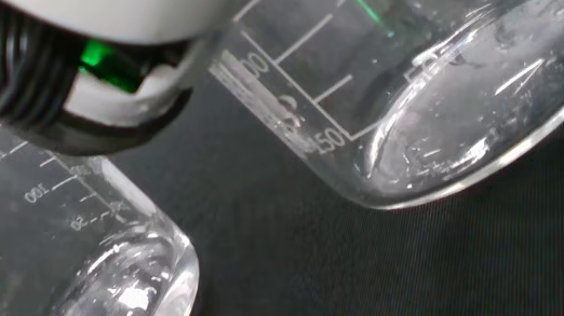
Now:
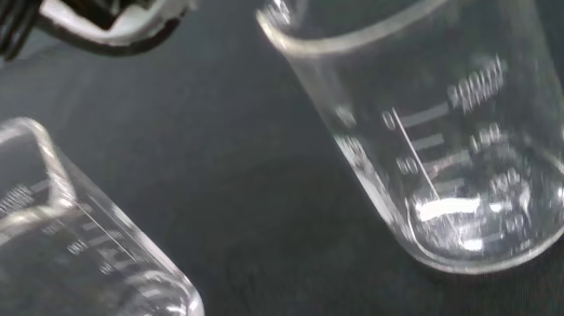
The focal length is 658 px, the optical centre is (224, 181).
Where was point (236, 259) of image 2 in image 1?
[241, 202]
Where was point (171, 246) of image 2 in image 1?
[166, 199]
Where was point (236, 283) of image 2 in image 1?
[239, 231]
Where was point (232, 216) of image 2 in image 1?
[241, 152]
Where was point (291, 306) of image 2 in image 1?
[310, 252]
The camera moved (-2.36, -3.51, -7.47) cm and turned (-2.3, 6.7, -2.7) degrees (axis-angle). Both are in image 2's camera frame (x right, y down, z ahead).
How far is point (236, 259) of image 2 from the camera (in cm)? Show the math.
Match in image 1: (241, 202)
Lens distortion: small
With the camera's turn undone = (241, 202) rotated by (2.3, -6.7, 2.7) degrees = (164, 175)
Disparity in y = 175 - 259 = -84 px
Pixels from centre = 175 - 181 = -6 px
Depth = (focal length × move down - pixels from centre × move ahead) / disparity = (658 × (-3.51) - (-6) × (-7.47)) / (-84) = (-2309.58 - 44.82) / (-84) = -2354.4 / (-84) = 28.0 cm
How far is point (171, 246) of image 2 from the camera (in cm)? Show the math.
Match in image 1: (166, 199)
Lens distortion: small
With the camera's turn undone = (166, 199) rotated by (2.3, -6.7, 2.7) degrees = (87, 168)
Disparity in x = 87 - 171 = -84 px
Pixels from centre = 87 - 224 = -137 px
Depth = (focal length × move right - pixels from centre × move ahead) / disparity = (658 × (-2.36) - (-137) × (-7.47)) / (-84) = (-1552.88 - 1023.39) / (-84) = -2576.27 / (-84) = 30.7 cm
